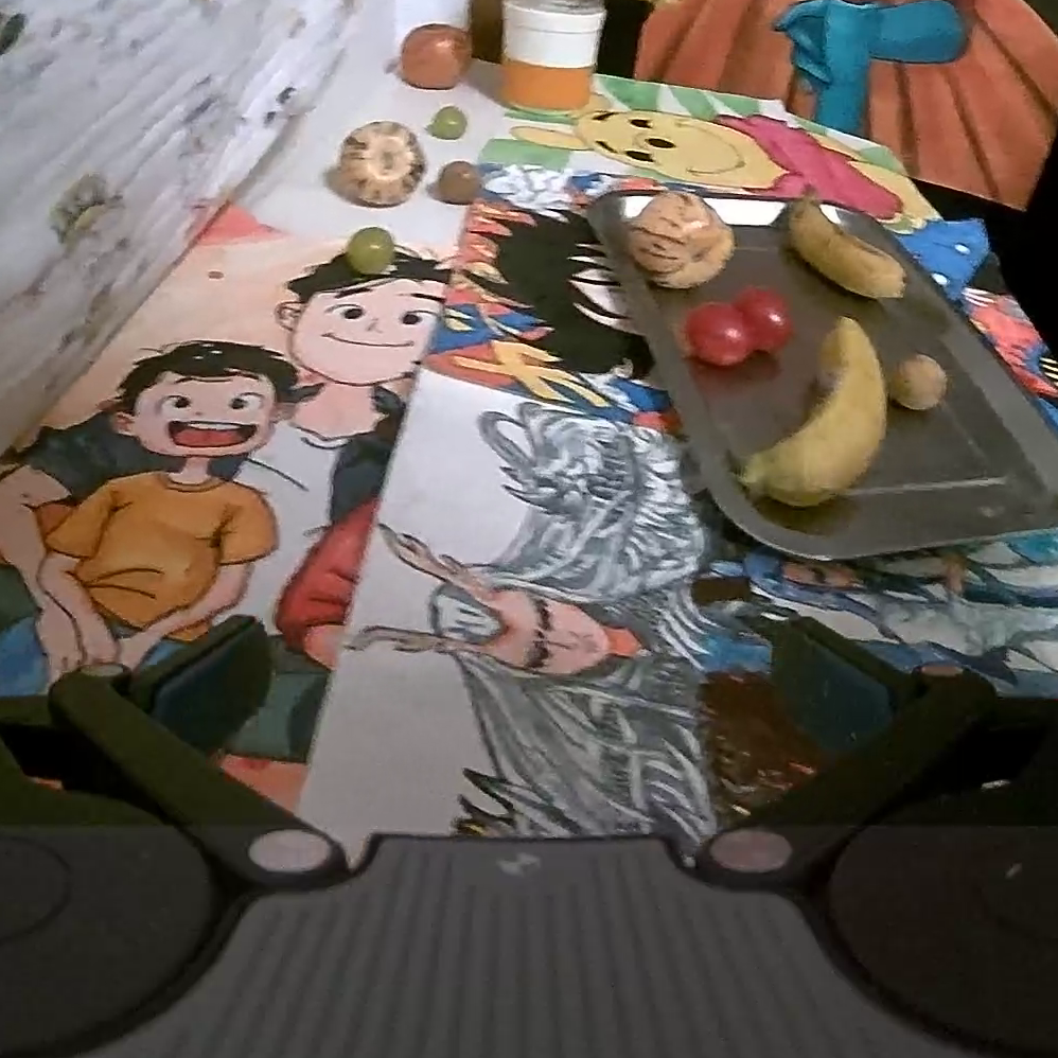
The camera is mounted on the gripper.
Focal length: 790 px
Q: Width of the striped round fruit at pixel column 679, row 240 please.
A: 4.9 centimetres
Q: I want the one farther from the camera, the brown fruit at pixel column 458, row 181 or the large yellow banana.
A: the brown fruit
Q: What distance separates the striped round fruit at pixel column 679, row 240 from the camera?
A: 38.8 centimetres
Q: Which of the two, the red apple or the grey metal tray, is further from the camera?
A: the red apple
